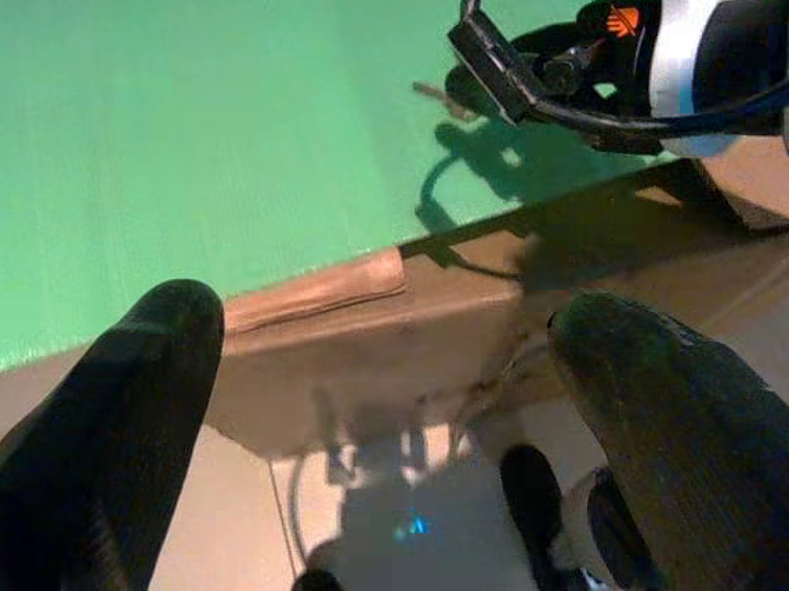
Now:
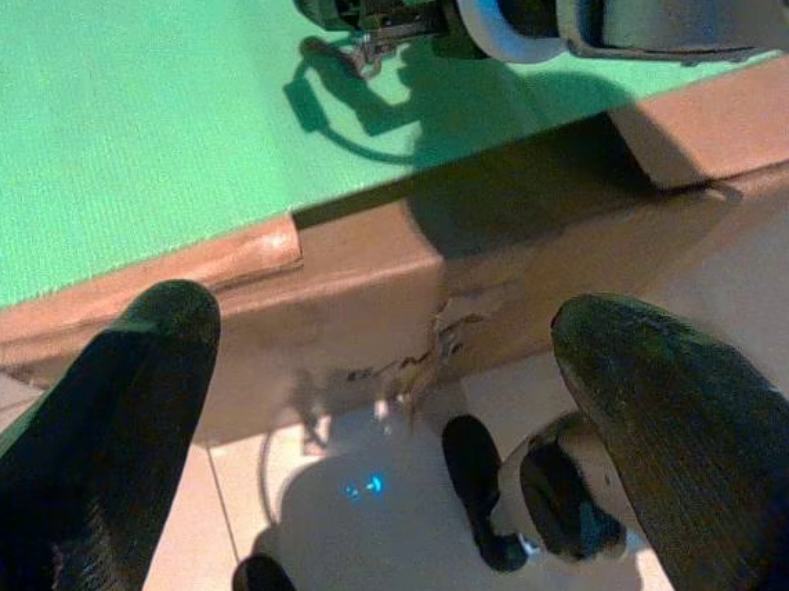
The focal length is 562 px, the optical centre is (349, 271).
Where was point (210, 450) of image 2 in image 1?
[272, 463]
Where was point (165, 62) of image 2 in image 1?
[286, 106]
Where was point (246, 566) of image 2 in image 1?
[303, 581]
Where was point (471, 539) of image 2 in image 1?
[529, 570]
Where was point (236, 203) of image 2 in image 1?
[352, 234]
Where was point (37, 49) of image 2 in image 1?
[176, 92]
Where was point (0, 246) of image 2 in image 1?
[147, 265]
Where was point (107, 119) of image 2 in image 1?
[237, 156]
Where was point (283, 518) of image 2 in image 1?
[344, 535]
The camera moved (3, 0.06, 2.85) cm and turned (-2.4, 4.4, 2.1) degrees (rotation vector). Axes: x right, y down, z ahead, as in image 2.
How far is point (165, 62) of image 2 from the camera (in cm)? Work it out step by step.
In image 1: (286, 106)
Lens distortion: small
Without the rotation = (286, 106) rotated by (2.4, -4.4, -2.1) degrees = (234, 81)
Disparity in x = 234 − 165 = 69 px
Pixels from centre = 234 − 349 = -115 px
Depth = (focal length × move right − pixels from centre × move ahead) / disparity = (562 × 3 − (-115) × 2.85) / 69 = (1686 − (-327.75)) / 69 = 2013.75 / 69 = 29.2 cm
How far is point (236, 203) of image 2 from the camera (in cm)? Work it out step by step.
In image 1: (352, 234)
Lens distortion: small
Without the rotation = (352, 234) rotated by (2.4, -4.4, -2.1) degrees = (307, 211)
Disparity in x = 307 − 236 = 71 px
Pixels from centre = 307 − 349 = -42 px
Depth = (focal length × move right − pixels from centre × move ahead) / disparity = (562 × 3 − (-42) × 2.85) / 71 = (1686 − (-119.7)) / 71 = 1805.7 / 71 = 25.4 cm
